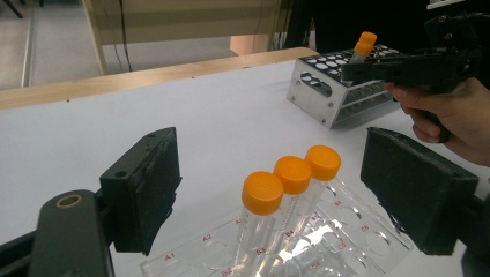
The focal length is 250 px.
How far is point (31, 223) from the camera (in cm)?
22.0
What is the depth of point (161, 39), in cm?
151.4
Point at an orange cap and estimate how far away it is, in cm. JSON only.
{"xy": [262, 192], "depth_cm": 12.4}
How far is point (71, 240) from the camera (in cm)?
4.8
